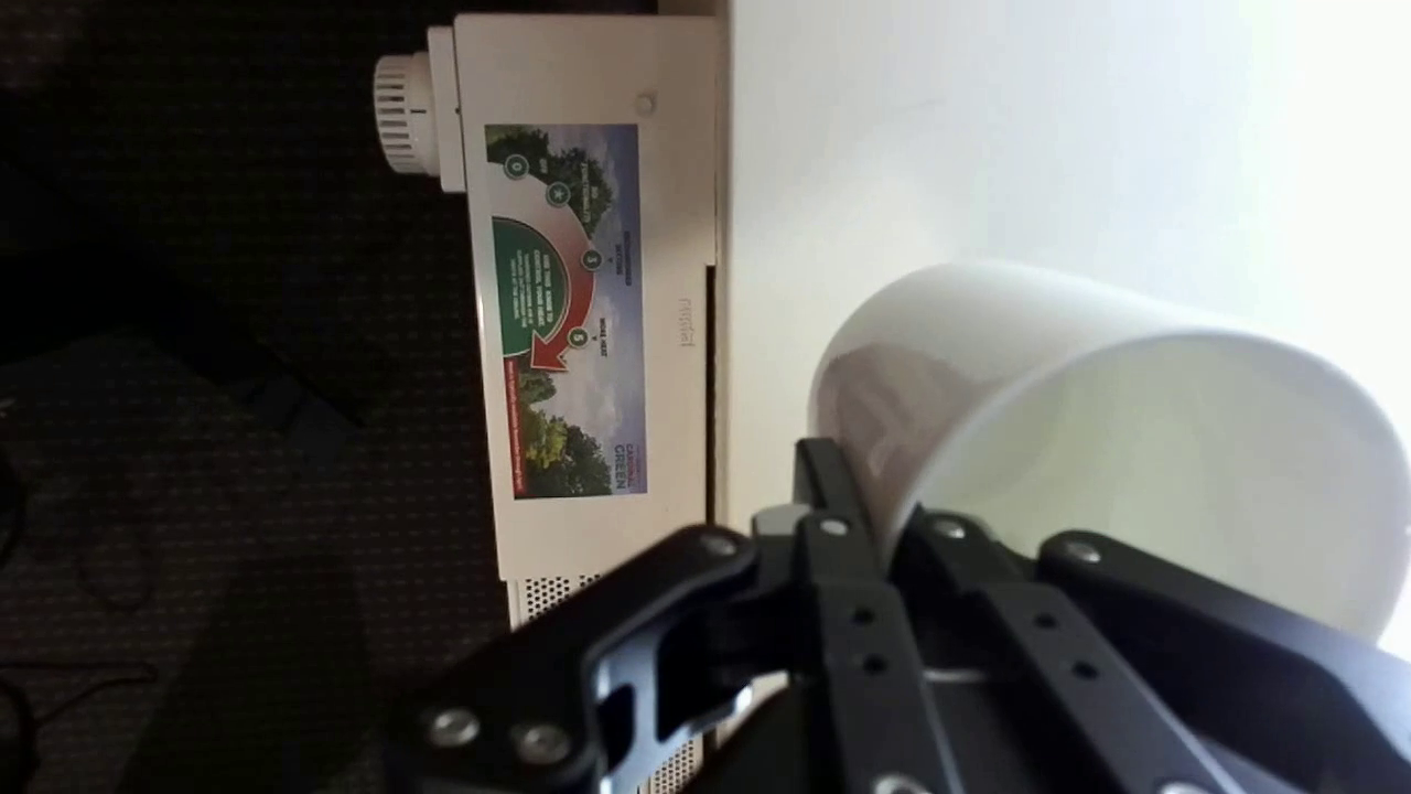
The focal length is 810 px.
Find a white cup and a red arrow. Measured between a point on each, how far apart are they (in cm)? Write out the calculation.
White cup: pixel (1177, 411), depth ≈ 18.3 cm
Red arrow: pixel (546, 351), depth ≈ 43.7 cm
Offset across the image ≈ 19.5 cm
Depth offset = 43.7 - 18.3 = 25.4 cm
Total distance = √(offset across the image² + depth offset²) = √(19.5² + 25.4²) = 32.0 cm
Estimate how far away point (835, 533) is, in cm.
12.6
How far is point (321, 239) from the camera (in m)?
0.998
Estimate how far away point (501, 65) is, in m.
0.394
